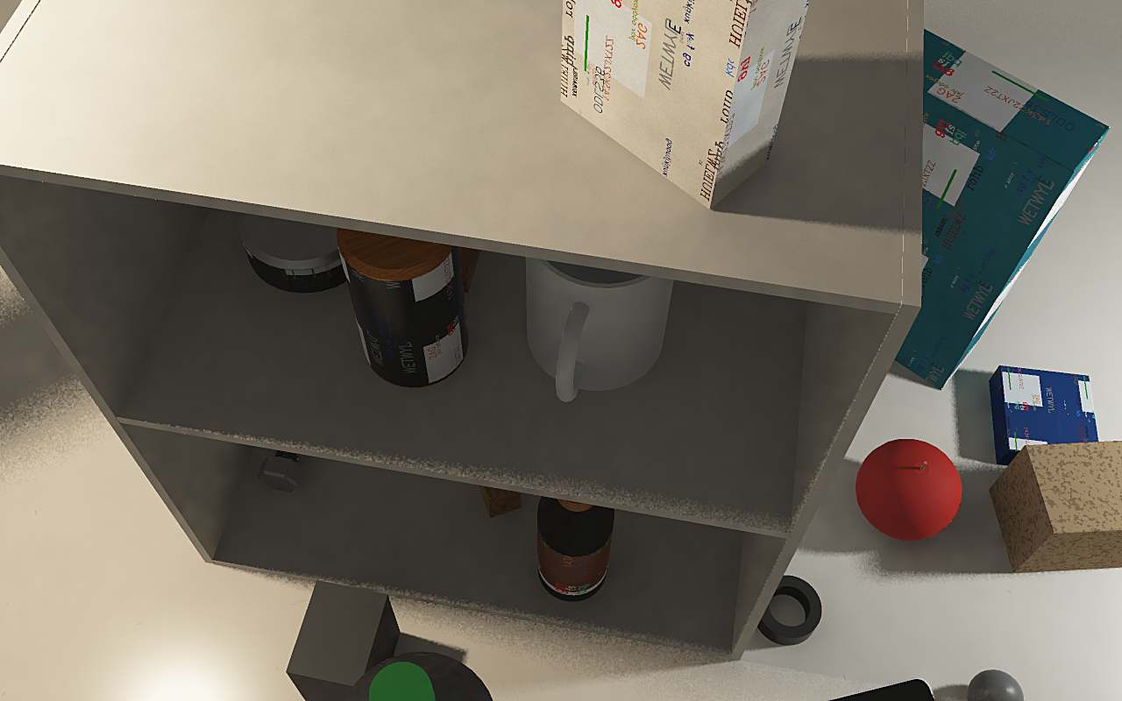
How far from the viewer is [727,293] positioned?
733mm

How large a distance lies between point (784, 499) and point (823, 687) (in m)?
0.256

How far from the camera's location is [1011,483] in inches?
34.79

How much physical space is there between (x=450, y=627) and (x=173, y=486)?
0.236 metres

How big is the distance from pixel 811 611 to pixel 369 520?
0.356 meters

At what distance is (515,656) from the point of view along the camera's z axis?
0.845 m

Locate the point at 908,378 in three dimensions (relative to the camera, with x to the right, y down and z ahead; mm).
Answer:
(310, 25, 984)

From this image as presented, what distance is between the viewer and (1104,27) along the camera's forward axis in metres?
1.234

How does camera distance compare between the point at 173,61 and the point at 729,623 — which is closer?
the point at 173,61

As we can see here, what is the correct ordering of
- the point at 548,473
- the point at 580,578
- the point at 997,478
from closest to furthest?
the point at 548,473, the point at 580,578, the point at 997,478

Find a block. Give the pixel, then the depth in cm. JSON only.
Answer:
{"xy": [341, 640], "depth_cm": 76.5}

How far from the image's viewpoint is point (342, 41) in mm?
520

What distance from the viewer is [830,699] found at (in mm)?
823

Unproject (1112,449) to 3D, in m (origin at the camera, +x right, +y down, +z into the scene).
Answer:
(0.428, 0.077, 0.856)

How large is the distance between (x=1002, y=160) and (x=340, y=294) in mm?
464

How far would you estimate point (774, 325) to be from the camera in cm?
72.0

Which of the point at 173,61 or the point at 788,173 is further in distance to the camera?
the point at 173,61

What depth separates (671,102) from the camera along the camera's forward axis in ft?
1.448
